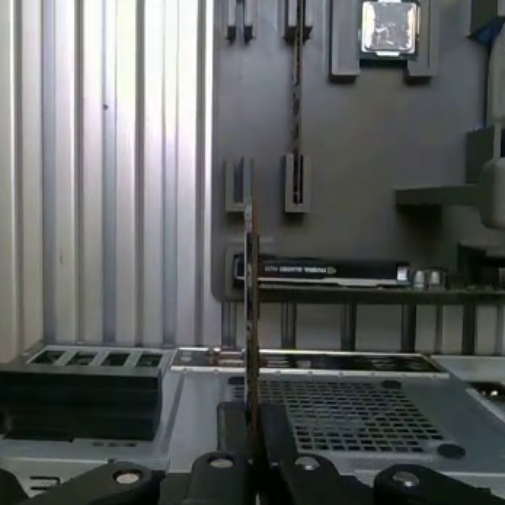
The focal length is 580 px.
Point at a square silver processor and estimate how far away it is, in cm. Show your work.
Pixel: (389, 32)
Endpoints: (361, 29), (418, 29)
Size in pixels = 418 − 361 = 57 px
True size ≈ 3.4 cm
Distance = focal length × true size / size in pixels = 580 × 3.4 / 57 = 34.6 cm
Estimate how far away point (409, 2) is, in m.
0.345
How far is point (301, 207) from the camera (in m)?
0.344
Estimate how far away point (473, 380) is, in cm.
35.3
